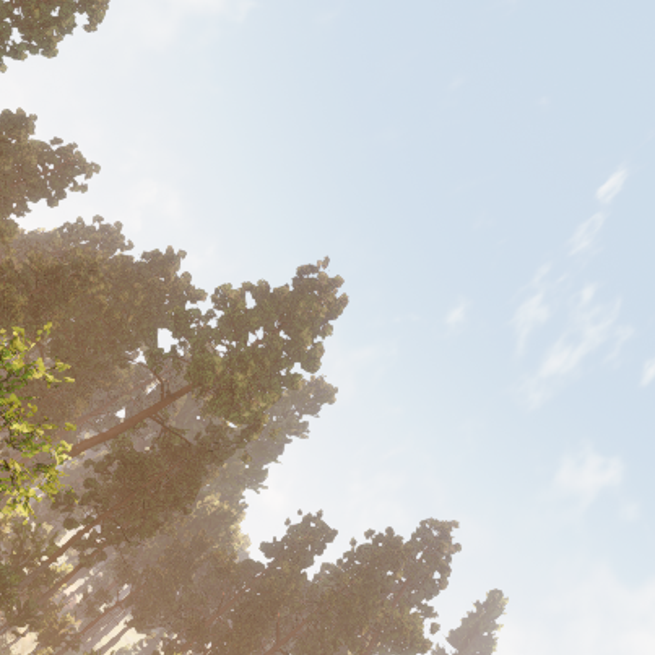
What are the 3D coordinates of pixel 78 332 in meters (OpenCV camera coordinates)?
(-27.82, 0.96, 60.60)

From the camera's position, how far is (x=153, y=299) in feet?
211

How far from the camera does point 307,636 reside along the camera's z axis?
67138 mm

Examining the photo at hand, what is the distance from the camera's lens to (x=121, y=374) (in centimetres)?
7521

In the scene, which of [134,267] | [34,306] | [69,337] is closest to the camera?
[34,306]

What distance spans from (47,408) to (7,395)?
4307mm

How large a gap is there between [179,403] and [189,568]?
77.7 feet

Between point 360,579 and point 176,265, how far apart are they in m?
48.1

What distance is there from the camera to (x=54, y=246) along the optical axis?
77.2 m

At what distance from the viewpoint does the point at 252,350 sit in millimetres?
61149

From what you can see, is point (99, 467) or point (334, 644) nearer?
point (99, 467)

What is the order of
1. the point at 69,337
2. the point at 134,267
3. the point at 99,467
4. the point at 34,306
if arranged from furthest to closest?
the point at 134,267, the point at 69,337, the point at 99,467, the point at 34,306

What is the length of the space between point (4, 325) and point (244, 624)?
42.4 m

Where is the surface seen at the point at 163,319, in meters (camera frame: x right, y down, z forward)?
(-20.33, -0.59, 66.91)

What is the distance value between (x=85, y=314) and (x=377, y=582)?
52474mm

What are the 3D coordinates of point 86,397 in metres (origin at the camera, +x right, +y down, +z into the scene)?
(-28.63, 8.77, 63.55)

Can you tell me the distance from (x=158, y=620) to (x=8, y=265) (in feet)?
159

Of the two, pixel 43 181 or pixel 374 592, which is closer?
pixel 43 181

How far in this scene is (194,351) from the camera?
61.5m

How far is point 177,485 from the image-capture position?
59.9m

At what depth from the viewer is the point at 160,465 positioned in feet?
201

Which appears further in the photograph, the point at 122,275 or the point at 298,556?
the point at 298,556

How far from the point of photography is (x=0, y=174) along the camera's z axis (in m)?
53.5
